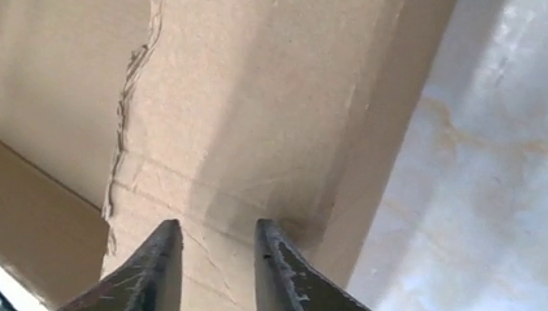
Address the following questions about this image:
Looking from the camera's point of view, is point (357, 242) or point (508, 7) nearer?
point (508, 7)

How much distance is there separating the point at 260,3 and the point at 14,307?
0.999 feet

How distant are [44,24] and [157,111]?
0.503 feet

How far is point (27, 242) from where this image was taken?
25.4cm

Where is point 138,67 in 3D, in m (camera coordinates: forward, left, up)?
(0.160, 0.040, 0.025)

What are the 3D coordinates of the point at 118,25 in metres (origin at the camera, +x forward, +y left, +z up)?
(0.251, 0.071, 0.059)

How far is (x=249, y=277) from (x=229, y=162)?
3.3 centimetres

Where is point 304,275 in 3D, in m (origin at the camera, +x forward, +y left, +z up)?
(0.104, -0.005, -0.022)

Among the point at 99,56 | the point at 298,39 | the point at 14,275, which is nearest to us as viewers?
the point at 298,39

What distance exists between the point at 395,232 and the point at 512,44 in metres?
0.07

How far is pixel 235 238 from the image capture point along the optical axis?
0.514 feet

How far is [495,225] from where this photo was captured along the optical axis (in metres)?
0.19

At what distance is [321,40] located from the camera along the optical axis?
134 millimetres

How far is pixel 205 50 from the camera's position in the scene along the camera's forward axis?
0.488 ft

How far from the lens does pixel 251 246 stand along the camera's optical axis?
0.508ft

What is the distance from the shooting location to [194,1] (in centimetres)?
14.7

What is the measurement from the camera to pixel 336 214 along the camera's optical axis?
6.01 inches

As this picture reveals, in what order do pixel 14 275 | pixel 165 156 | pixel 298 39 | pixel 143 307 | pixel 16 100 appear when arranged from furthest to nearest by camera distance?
pixel 16 100 → pixel 14 275 → pixel 165 156 → pixel 298 39 → pixel 143 307

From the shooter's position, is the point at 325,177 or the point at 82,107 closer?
the point at 325,177

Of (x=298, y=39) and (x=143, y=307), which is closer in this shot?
(x=143, y=307)

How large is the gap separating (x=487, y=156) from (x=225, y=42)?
93mm

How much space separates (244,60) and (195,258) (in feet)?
0.20

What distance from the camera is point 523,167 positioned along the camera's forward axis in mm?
178
